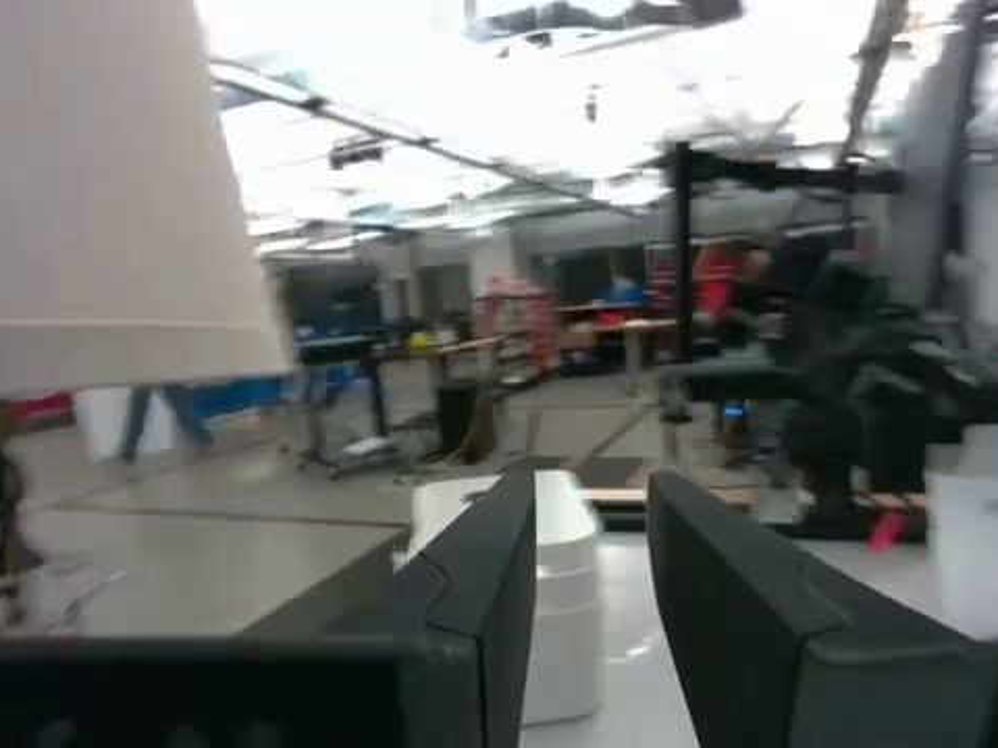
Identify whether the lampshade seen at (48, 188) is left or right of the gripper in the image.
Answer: left
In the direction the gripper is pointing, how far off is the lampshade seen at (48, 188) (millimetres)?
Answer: I'd say 71 mm.
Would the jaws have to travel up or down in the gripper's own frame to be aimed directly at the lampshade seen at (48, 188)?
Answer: The gripper should go up.
